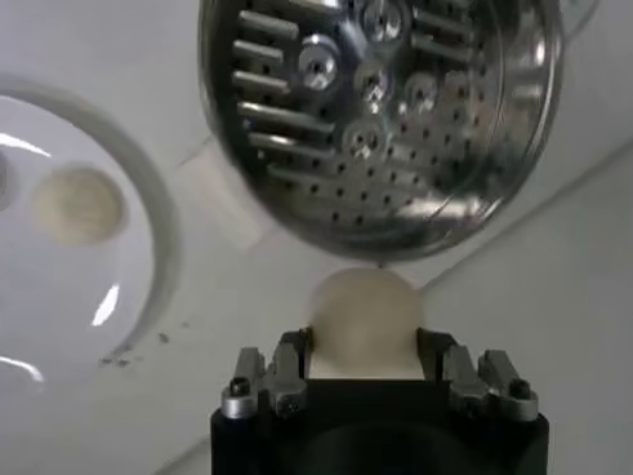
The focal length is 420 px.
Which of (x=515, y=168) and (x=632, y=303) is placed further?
(x=632, y=303)

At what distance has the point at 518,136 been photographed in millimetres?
369

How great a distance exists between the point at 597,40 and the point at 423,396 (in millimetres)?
665

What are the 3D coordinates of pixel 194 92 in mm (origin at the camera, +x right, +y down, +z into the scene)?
(-135, -160, 477)

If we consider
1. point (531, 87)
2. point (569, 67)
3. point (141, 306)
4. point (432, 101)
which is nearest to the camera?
point (531, 87)

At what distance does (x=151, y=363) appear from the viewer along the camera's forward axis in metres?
0.542

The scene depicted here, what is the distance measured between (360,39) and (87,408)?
528mm

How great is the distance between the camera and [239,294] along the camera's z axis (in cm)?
54.8

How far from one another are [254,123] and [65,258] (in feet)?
0.927

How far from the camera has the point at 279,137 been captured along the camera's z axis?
1.216ft

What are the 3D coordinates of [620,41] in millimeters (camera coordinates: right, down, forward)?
(455, -292, 596)

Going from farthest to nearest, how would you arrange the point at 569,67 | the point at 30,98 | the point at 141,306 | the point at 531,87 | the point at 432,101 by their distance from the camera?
1. the point at 569,67
2. the point at 141,306
3. the point at 30,98
4. the point at 432,101
5. the point at 531,87

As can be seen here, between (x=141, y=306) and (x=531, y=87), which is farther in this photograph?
(x=141, y=306)

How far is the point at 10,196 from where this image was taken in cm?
45.8

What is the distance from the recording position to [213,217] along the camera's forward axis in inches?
20.31

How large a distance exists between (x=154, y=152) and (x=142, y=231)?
0.299ft

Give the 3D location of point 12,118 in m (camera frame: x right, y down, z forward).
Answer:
(-0.295, -0.116, 0.429)

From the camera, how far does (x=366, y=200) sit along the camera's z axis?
1.320ft

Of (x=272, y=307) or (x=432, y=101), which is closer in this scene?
(x=432, y=101)

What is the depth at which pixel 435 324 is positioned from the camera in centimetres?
57.6

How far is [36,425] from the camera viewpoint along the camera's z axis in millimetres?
526

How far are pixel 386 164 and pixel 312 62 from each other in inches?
4.43

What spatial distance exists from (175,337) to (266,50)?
365 mm
